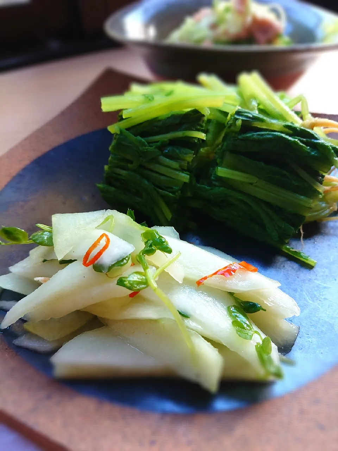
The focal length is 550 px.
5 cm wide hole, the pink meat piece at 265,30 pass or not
Yes.

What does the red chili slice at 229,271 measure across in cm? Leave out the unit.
0.4

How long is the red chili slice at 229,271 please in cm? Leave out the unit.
1.9

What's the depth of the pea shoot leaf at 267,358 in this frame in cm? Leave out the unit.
16.0

